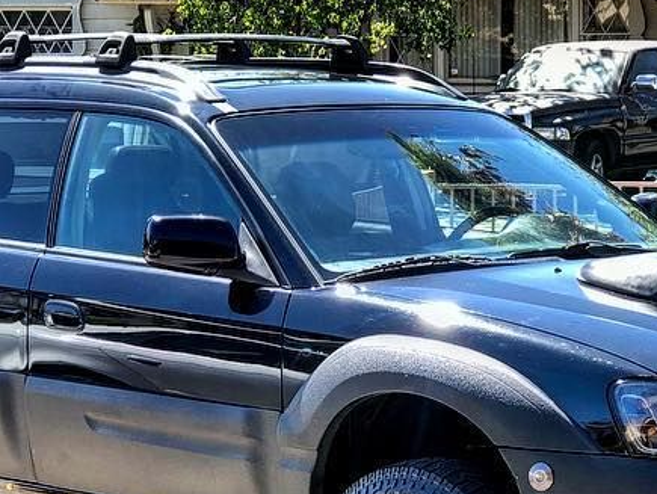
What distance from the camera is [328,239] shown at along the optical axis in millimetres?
6405

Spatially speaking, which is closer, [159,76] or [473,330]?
[473,330]

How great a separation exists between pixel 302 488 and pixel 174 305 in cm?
75

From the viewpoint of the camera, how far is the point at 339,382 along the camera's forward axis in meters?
5.87

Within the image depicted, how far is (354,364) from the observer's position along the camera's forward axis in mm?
5852

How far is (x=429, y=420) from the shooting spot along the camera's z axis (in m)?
6.06

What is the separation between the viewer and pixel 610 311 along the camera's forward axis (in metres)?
5.74

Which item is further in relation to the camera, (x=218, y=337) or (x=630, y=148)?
(x=630, y=148)

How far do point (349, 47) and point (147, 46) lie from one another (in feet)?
2.62

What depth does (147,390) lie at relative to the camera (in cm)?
647

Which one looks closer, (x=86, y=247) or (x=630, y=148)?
(x=86, y=247)

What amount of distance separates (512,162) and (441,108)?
1.13 feet

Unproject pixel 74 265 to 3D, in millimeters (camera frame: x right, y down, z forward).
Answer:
(-791, 57, 6792)

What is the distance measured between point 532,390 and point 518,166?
5.49ft

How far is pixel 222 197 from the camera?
6542mm

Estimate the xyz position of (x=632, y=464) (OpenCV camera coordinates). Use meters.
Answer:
(0.75, 0.53, 5.30)

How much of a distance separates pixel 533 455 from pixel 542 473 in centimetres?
5

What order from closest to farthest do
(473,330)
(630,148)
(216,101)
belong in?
(473,330)
(216,101)
(630,148)

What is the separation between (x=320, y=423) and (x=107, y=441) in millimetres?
924

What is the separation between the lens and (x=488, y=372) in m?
5.57

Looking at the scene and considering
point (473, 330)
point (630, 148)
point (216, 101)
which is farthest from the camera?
point (630, 148)

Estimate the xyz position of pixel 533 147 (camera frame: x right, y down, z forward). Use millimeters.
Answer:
(690, -335, 7291)

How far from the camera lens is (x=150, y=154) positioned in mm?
6841
